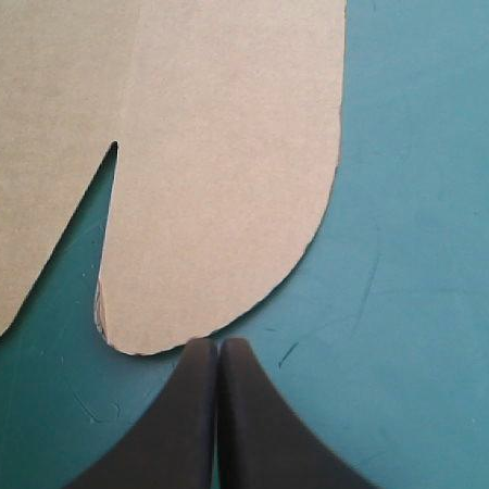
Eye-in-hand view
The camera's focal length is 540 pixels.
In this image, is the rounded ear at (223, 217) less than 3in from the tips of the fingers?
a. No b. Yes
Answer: a. No
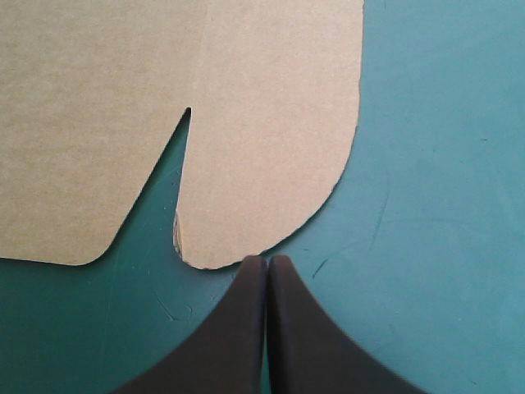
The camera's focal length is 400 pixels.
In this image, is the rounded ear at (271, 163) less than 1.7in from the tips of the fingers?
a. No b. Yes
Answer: a. No
